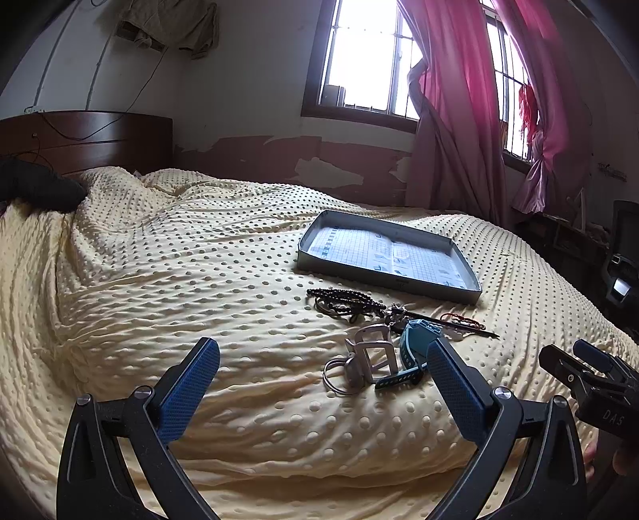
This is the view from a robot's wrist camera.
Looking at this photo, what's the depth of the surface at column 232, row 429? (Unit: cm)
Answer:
16.7
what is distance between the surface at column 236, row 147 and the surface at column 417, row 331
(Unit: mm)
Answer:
1420
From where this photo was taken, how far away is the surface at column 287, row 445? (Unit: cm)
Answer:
16.7
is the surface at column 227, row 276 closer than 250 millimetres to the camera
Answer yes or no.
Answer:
No.
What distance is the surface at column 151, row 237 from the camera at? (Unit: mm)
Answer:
361
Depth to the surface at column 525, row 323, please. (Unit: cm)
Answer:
31.6
